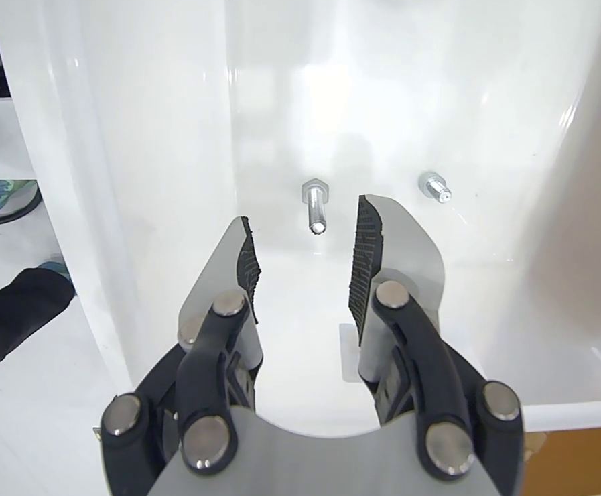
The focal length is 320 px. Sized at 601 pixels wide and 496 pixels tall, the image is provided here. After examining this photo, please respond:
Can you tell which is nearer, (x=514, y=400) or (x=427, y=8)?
(x=514, y=400)

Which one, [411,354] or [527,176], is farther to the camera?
[527,176]

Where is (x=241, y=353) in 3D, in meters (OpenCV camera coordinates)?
(-0.016, 0.027, 0.087)

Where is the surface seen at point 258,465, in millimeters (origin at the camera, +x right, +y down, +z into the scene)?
(-8, 38, 59)

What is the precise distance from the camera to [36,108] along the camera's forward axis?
154 mm

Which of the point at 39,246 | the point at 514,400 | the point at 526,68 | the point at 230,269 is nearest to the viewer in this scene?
the point at 514,400

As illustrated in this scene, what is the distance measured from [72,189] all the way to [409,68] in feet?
0.585

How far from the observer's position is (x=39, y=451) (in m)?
1.599

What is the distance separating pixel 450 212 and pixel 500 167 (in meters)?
0.035

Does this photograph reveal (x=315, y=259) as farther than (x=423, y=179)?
Yes

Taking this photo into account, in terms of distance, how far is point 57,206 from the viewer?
180mm

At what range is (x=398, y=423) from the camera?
6.2cm

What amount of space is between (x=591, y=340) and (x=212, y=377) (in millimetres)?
167

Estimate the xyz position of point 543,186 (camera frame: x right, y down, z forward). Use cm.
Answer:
(13.2, -3.3, 16.1)

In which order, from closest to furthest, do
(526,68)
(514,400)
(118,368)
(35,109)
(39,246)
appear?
(514,400) < (526,68) < (35,109) < (118,368) < (39,246)

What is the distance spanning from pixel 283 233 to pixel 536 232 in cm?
14.9

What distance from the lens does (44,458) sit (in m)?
1.631

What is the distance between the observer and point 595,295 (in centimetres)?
13.6

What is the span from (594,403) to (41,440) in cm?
208.1

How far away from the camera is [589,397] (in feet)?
0.394

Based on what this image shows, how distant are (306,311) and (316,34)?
0.507 feet

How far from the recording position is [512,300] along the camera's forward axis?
0.628 ft

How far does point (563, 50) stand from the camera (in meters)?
0.127
